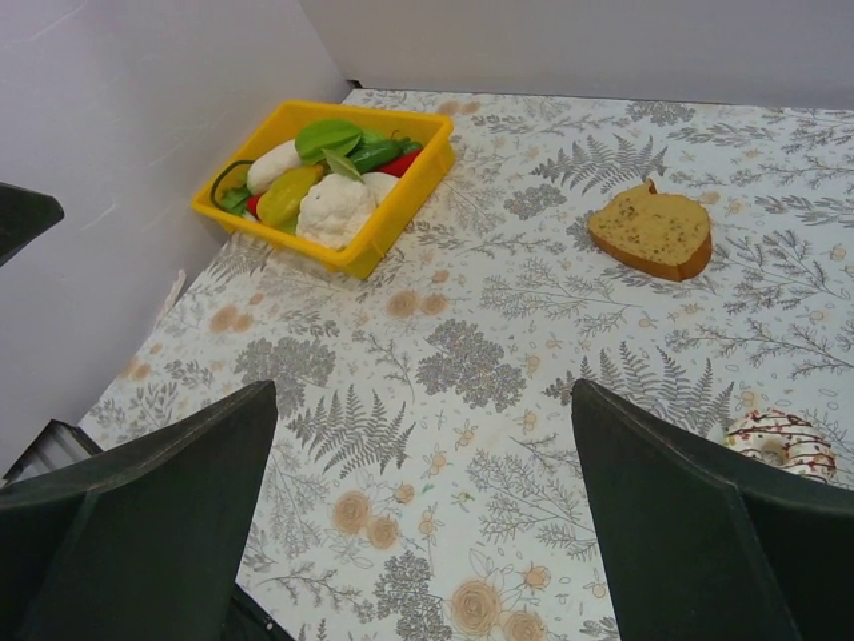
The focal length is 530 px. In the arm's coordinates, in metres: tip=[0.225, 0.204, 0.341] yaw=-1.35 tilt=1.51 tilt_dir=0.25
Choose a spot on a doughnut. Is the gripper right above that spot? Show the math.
Doughnut: at (775, 434)
Spot straight below the gripper: (590, 586)
Error right in the image: about 0.149 m
Error up in the image: about 0.085 m
Image right, in the arm's axes = (cos(yaw), sin(yaw)) = (cos(-1.35), sin(-1.35)) = (0.219, -0.976)
Image up, in the arm's axes = (-sin(yaw), cos(yaw)) = (0.976, 0.219)
Move = error right * image right + error up * image up = 0.149 * (0.219, -0.976) + 0.085 * (0.976, 0.219) = (0.116, -0.127) m
New position = tip + move = (0.225, 0.204) + (0.116, -0.127) = (0.341, 0.077) m
Length of the move = sqrt(0.116^2 + (-0.127)^2) = 0.172 m
Lined up (within 0.02 m)? 0.172 >= 0.02, so no
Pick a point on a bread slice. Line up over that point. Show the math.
Bread slice: at (657, 233)
Spot straight below the gripper: (590, 586)
Error right in the image: about 0.119 m
Error up in the image: about 0.299 m
Image right, in the arm's axes = (cos(yaw), sin(yaw)) = (cos(-1.35), sin(-1.35)) = (0.219, -0.976)
Image up, in the arm's axes = (-sin(yaw), cos(yaw)) = (0.976, 0.219)
Move = error right * image right + error up * image up = 0.119 * (0.219, -0.976) + 0.299 * (0.976, 0.219) = (0.318, -0.051) m
New position = tip + move = (0.225, 0.204) + (0.318, -0.051) = (0.543, 0.153) m
Length of the move = sqrt(0.318^2 + (-0.051)^2) = 0.322 m
Lined up before moving (within 0.02 m)? 0.322 >= 0.02, so no
